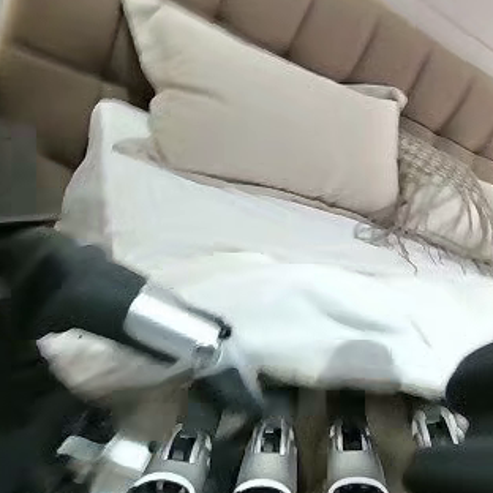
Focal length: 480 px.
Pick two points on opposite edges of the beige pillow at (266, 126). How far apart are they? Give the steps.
Physical size ≈ 62.1 cm
Edge pixels: (142, 68), (397, 187)
Apparent size = √((397 − 142)² + (187 − 68)²) = 281 px
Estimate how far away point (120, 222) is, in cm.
68.8
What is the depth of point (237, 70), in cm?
99.7
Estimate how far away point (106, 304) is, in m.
0.12
